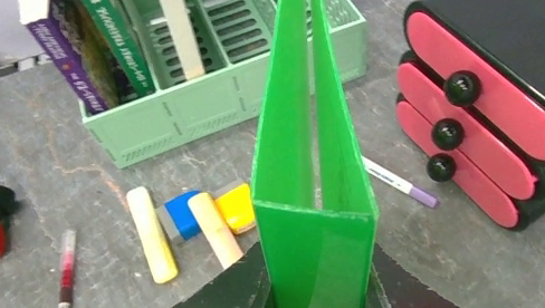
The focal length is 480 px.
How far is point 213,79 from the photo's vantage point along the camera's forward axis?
0.54 m

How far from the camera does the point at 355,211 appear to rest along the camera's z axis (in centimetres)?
7.8

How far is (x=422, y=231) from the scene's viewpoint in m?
0.48

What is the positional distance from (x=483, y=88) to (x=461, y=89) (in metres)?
0.02

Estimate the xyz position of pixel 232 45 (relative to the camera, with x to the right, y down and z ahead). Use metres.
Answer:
(-0.052, -0.150, 0.682)

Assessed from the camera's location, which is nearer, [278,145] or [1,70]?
[278,145]

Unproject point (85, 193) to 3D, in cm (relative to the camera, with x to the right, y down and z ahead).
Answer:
(-21.3, 4.6, 57.9)

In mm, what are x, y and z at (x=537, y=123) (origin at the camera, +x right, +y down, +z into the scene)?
(201, -24, 346)

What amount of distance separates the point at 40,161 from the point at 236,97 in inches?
10.05

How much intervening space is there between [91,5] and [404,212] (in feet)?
1.20

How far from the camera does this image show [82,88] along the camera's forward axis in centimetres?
51.0

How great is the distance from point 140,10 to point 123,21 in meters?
0.24

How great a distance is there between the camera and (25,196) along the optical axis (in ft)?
1.94

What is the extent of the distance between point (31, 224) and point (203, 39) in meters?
0.31

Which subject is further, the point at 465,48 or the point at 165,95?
the point at 165,95

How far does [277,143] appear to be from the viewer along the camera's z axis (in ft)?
0.27

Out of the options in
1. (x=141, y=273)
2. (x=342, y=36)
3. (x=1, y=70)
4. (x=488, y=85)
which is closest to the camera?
(x=488, y=85)

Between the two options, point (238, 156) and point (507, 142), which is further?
point (238, 156)

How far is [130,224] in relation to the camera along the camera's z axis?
1.788 feet

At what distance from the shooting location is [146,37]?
645 mm

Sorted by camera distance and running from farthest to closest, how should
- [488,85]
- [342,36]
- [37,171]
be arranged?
[37,171], [342,36], [488,85]

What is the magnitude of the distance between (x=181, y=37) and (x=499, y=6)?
0.30 meters

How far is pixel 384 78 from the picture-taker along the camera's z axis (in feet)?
2.00
